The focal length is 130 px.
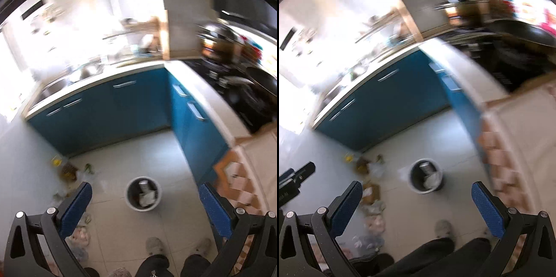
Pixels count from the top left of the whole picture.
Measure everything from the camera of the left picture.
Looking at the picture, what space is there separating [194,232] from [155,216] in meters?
0.360

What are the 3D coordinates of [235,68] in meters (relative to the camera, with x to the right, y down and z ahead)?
(0.541, -0.407, 0.502)

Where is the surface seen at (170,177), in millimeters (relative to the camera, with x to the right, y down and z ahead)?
(280, 340, 1076)

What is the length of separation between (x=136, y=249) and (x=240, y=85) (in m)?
1.305

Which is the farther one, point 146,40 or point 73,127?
point 73,127

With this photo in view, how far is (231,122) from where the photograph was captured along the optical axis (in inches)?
15.53

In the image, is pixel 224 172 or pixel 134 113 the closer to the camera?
pixel 224 172

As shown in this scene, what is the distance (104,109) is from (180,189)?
0.907 metres

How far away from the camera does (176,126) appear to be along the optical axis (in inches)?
40.86

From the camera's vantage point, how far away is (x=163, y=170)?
3.706ft

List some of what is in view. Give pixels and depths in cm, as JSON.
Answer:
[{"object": "pale tiled floor", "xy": [135, 153], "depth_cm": 128.9}]

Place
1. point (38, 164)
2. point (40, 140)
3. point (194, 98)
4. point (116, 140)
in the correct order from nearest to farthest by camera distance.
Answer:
1. point (194, 98)
2. point (38, 164)
3. point (40, 140)
4. point (116, 140)

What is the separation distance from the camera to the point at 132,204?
0.800 metres

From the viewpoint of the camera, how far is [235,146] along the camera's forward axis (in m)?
0.343

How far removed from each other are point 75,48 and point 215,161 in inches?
51.15

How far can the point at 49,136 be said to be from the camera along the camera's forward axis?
1053mm

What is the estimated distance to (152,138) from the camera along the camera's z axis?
1352 mm

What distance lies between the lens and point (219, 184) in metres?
0.476
